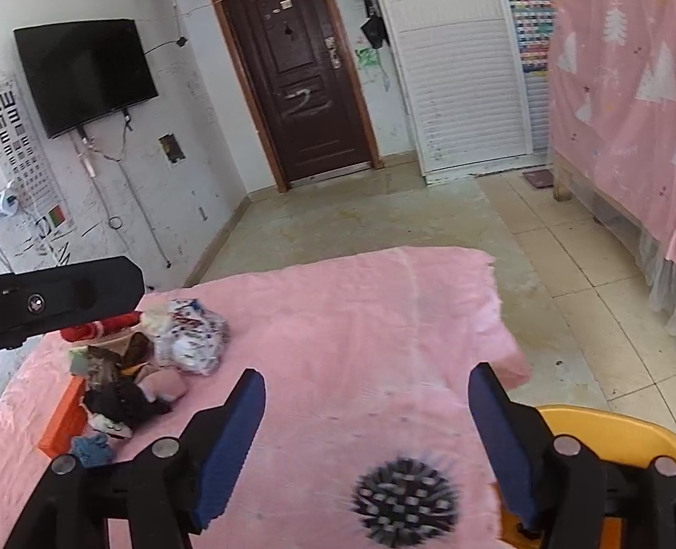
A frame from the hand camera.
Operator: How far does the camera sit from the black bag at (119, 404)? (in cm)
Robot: Roughly 23.4 cm from the viewpoint.
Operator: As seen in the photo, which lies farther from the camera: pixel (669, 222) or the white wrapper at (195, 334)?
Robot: That's pixel (669, 222).
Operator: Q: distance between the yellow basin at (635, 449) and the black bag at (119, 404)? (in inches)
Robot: Around 17.1 in.
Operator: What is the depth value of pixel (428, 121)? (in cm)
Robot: Around 215.7 cm.
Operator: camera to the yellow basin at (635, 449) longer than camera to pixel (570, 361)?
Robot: nope
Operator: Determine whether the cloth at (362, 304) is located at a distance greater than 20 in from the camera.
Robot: nope
